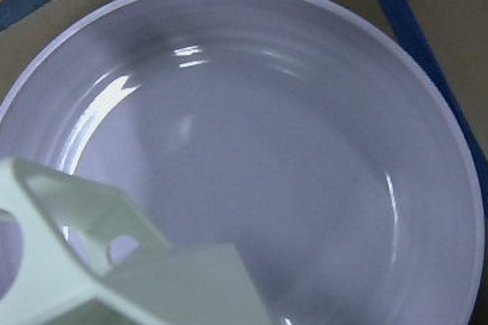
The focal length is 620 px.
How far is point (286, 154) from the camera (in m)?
0.252
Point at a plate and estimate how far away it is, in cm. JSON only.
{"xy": [265, 123], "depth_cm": 25.0}
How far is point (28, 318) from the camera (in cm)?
13.9
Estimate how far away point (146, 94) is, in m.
0.251
